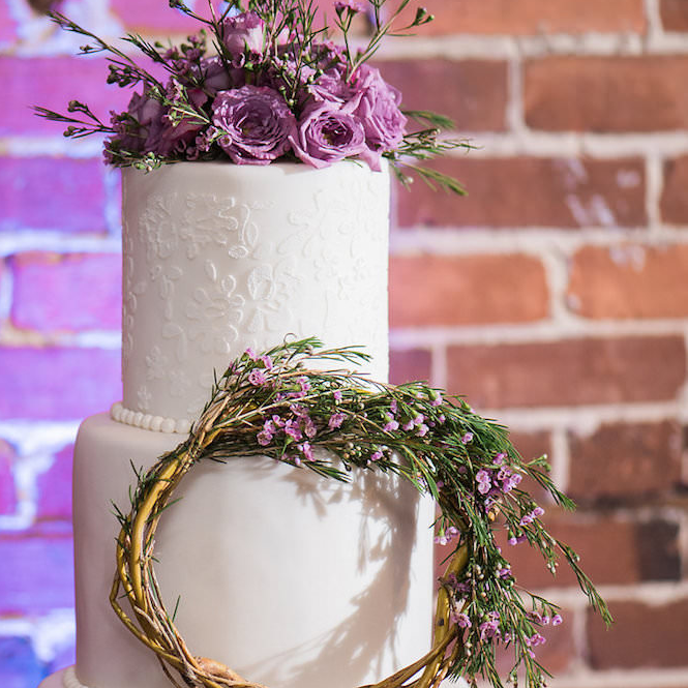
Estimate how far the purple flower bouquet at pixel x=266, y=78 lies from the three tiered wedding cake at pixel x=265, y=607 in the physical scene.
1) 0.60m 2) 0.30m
2
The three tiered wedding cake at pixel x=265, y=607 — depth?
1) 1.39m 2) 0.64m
1
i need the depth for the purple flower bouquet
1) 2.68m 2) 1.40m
2
